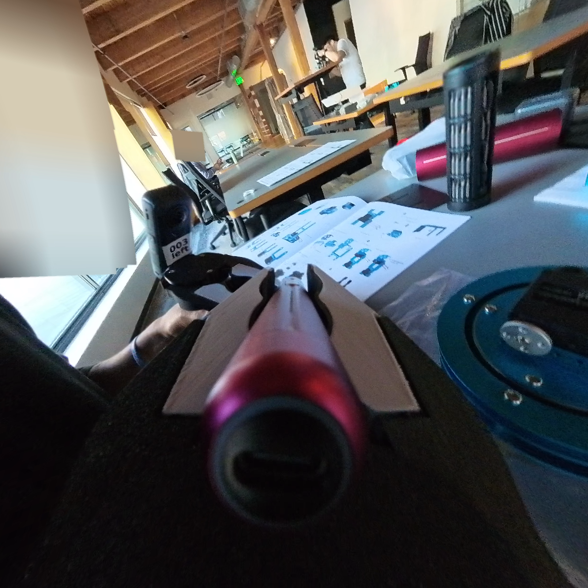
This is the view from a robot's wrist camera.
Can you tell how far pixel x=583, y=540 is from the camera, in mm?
126 mm

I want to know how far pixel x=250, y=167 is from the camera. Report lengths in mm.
1830 mm

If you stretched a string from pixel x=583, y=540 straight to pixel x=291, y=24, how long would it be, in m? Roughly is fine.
7.32 m

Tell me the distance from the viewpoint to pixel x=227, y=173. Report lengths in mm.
2185 mm

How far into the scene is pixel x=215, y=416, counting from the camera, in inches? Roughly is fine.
2 in

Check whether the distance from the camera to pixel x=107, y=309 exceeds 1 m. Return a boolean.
true

